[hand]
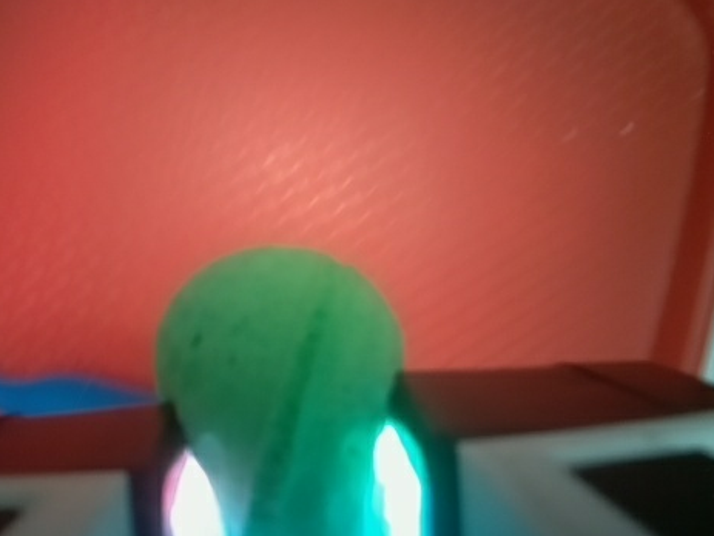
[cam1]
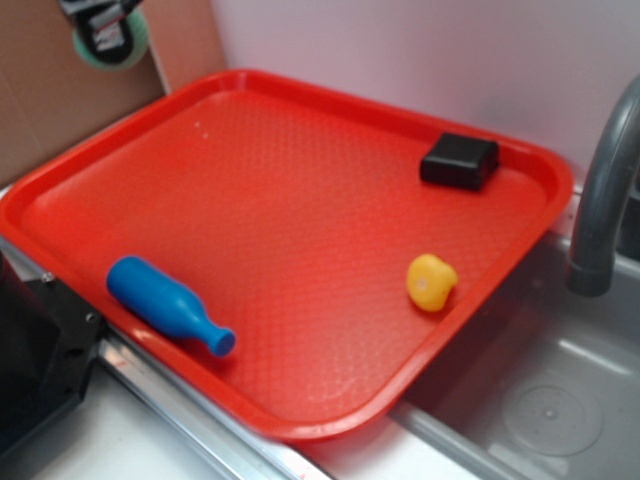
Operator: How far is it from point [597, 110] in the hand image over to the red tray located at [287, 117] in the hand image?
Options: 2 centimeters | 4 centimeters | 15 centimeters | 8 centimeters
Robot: 15 centimeters
